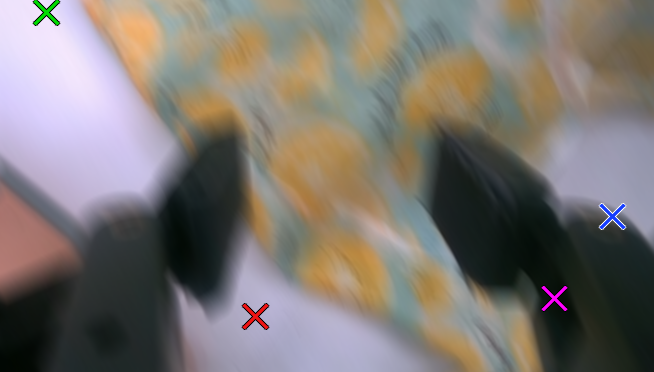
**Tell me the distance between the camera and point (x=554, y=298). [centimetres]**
7.6 cm.

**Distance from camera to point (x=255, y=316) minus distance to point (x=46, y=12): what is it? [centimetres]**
-7.2 cm.

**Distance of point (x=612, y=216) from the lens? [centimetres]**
7.7 cm.

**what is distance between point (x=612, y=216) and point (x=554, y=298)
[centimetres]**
2.0 cm.

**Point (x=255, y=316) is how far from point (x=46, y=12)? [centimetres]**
24.8 cm.

